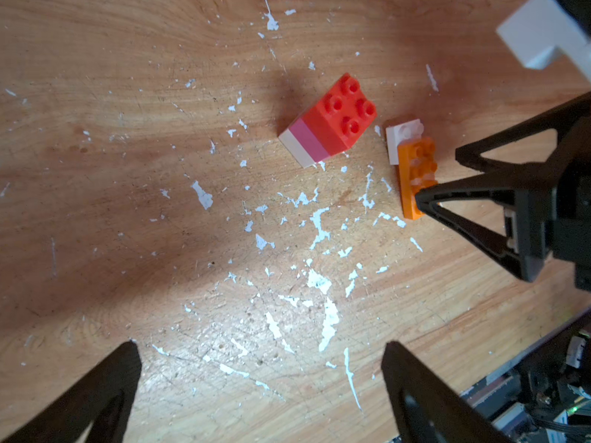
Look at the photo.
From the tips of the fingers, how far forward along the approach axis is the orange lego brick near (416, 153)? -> ~15.2 cm
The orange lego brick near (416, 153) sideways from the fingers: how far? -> Right: 13.5 cm
